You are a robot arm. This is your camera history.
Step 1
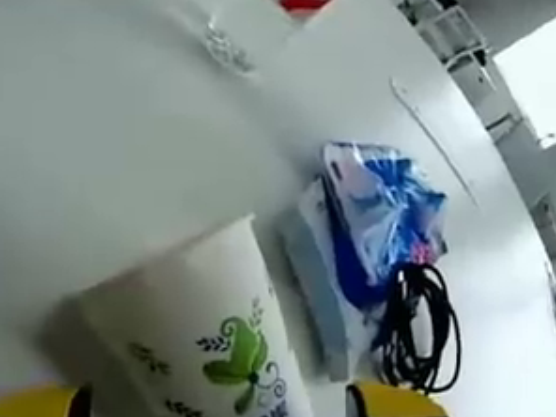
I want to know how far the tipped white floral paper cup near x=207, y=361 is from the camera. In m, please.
around 0.106 meters
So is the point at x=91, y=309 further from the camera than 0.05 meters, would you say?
yes
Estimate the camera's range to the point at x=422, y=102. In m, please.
around 0.624 meters
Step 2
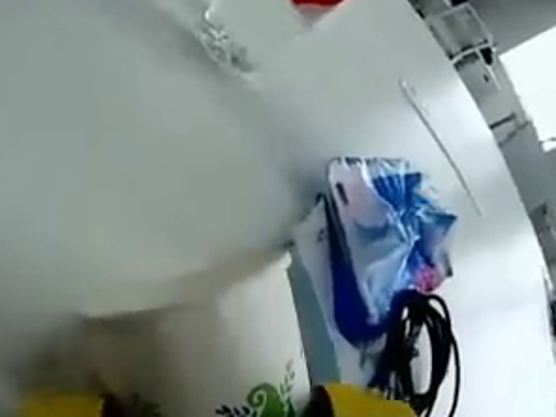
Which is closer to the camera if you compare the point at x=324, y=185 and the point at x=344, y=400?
the point at x=344, y=400
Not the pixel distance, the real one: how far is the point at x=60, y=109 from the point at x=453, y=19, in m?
around 3.443 meters
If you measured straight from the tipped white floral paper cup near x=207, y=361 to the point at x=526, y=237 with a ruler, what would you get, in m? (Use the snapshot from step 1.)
around 1.245 meters
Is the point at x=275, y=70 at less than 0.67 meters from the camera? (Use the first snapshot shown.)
yes
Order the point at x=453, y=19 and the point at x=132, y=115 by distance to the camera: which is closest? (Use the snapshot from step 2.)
the point at x=132, y=115
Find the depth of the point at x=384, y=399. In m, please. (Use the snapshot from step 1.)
around 0.088 meters
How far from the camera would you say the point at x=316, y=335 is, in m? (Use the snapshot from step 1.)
around 0.222 meters
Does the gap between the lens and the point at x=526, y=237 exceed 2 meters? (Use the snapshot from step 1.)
no
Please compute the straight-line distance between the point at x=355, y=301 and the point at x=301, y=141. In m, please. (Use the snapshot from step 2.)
around 0.110 meters
